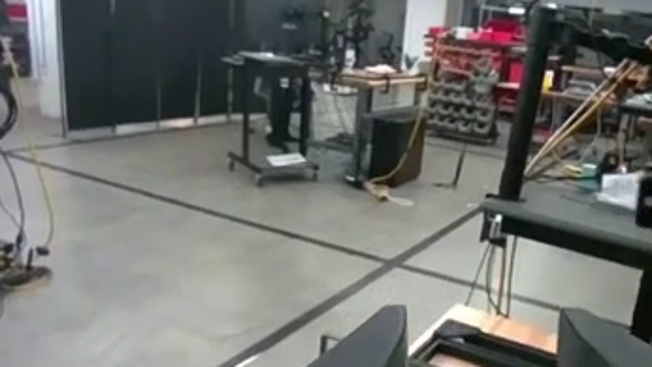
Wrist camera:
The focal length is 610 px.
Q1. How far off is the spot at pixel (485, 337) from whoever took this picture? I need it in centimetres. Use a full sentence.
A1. The spot at pixel (485, 337) appears at a camera distance of 97.1 cm.

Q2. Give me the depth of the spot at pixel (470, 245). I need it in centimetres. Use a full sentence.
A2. The estimated depth of the spot at pixel (470, 245) from the camera is 368.1 cm.

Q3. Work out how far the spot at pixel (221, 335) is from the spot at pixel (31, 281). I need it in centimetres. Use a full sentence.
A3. The distance separating the spot at pixel (221, 335) and the spot at pixel (31, 281) is roughly 92.9 cm.

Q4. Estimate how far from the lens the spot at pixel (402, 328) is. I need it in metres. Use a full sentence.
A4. The camera sees the spot at pixel (402, 328) at a depth of 0.094 m.

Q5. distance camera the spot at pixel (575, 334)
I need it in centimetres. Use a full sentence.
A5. Seen from the camera, the spot at pixel (575, 334) lies at a depth of 8.8 cm.

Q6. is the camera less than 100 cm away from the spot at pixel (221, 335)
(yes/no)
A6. no

